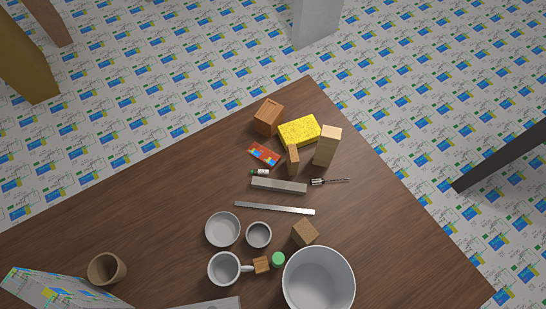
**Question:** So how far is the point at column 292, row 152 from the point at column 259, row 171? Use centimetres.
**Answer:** About 12 centimetres.

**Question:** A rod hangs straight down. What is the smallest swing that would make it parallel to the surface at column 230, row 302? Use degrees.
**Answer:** About 90 deg.

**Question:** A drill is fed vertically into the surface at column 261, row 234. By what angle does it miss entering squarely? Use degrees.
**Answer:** About 0 deg.

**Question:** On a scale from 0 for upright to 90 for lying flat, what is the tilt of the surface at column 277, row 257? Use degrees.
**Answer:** About 90 deg.

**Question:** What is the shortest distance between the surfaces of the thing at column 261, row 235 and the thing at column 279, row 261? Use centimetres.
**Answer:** About 3 centimetres.

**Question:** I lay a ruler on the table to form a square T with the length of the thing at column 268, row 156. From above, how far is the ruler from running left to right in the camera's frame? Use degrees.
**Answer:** About 53 deg.

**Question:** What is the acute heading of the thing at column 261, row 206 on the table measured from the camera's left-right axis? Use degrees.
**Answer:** About 7 deg.

